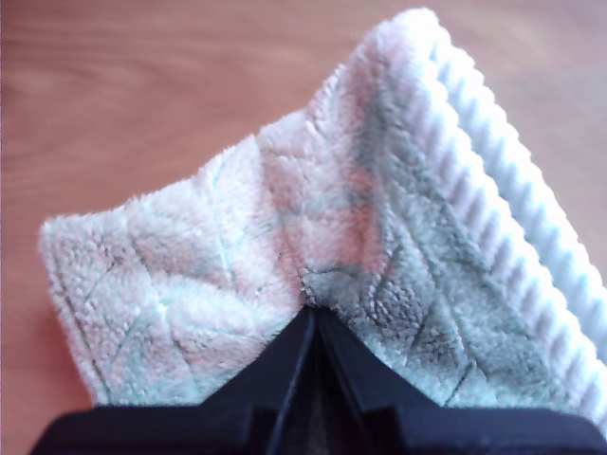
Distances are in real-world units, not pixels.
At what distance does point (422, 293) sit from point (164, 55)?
0.115m

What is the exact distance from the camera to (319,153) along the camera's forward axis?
11.2cm

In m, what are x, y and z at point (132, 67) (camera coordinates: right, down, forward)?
(-0.061, -0.055, 0.147)

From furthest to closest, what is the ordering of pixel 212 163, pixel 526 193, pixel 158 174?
1. pixel 158 174
2. pixel 212 163
3. pixel 526 193

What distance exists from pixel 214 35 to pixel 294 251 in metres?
0.081

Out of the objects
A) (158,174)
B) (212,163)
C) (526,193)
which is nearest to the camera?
(526,193)

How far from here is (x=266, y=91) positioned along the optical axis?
13.8 centimetres

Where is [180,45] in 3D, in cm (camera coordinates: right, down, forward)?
(-4.4, -6.2, 14.5)

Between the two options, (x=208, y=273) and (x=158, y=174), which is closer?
(x=208, y=273)

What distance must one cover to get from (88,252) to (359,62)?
8.5 centimetres

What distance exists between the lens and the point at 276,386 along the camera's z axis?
0.085 metres

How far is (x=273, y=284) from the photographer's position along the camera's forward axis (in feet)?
0.381

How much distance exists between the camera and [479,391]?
10.7cm

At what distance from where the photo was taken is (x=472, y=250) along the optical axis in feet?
0.327

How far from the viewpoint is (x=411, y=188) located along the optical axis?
0.102 metres

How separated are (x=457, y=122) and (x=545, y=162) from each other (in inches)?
1.56

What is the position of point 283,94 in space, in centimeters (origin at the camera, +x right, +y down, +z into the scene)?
(-0.9, -4.3, 13.7)

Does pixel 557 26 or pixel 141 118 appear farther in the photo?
pixel 141 118

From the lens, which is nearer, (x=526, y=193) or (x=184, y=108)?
(x=526, y=193)

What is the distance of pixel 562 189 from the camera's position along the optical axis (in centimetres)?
12.0

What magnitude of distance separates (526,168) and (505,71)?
1.64 inches

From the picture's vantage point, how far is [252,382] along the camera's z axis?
3.39 inches

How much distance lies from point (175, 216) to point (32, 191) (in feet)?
0.228
